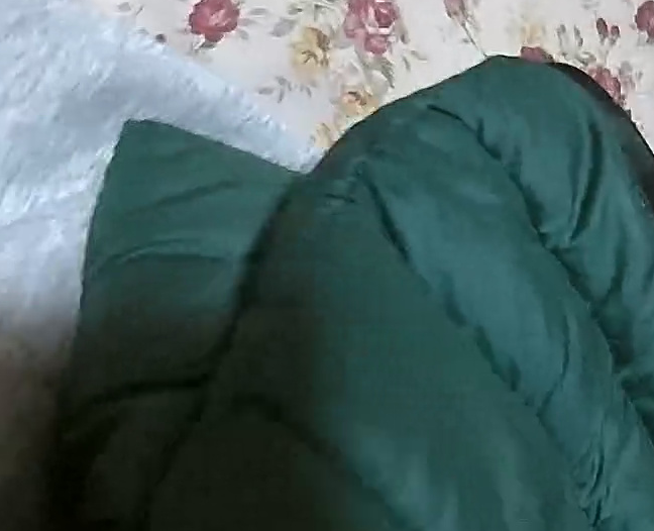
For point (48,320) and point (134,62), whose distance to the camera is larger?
point (134,62)

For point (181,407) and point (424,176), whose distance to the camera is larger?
point (424,176)

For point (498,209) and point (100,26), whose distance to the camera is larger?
point (100,26)

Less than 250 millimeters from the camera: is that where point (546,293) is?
Yes

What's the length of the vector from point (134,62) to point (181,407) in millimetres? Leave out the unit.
122

